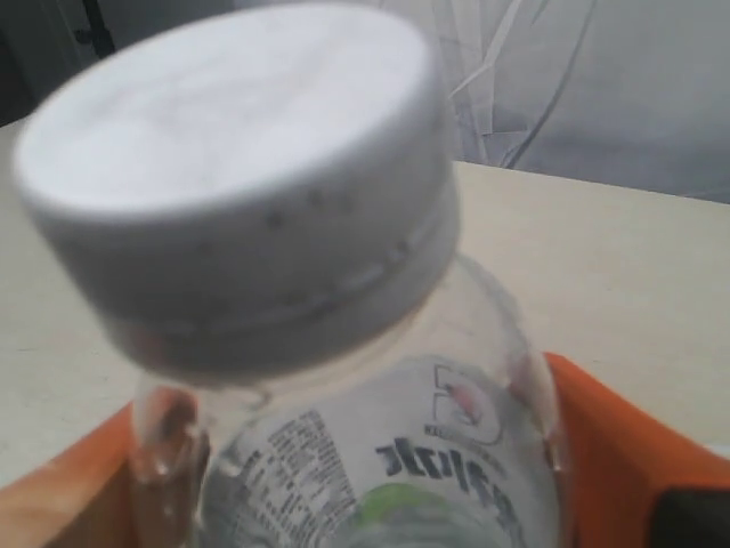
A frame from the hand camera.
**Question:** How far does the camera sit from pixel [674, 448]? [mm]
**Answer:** around 80 mm

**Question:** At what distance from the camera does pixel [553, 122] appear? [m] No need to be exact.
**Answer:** around 0.51 m

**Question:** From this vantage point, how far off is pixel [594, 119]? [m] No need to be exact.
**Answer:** around 0.49 m

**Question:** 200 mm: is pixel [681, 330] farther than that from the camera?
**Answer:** yes

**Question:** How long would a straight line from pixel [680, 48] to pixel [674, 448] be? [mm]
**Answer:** around 437 mm

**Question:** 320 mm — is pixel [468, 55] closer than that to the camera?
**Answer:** no

